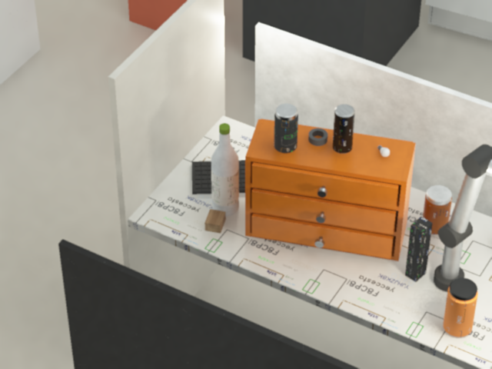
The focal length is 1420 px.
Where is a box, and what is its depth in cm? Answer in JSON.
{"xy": [418, 249], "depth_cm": 373.6}
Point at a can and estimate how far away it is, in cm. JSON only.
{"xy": [344, 128], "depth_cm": 368.8}
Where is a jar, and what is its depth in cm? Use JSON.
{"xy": [286, 128], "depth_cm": 368.9}
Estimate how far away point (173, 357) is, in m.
3.770
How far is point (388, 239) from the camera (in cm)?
381.3
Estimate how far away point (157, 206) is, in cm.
403.4
